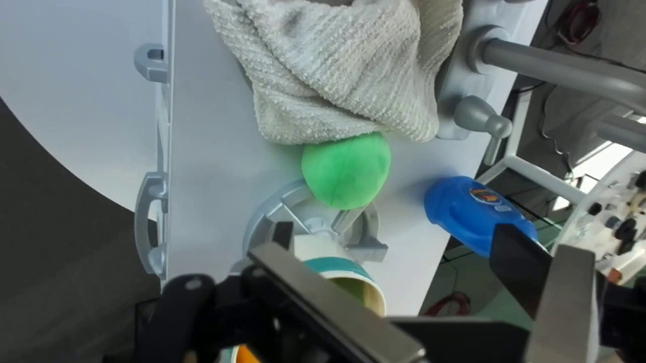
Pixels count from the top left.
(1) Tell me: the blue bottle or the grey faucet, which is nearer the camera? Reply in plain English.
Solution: From the camera's viewpoint, the closer of the blue bottle and the grey faucet is the grey faucet.
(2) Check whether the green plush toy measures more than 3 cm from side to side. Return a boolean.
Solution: True
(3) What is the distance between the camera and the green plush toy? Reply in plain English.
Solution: The image puts the green plush toy at a depth of 25.6 cm.
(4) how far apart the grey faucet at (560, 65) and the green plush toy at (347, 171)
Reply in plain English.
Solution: distance from the grey faucet to the green plush toy is roughly 15.5 cm
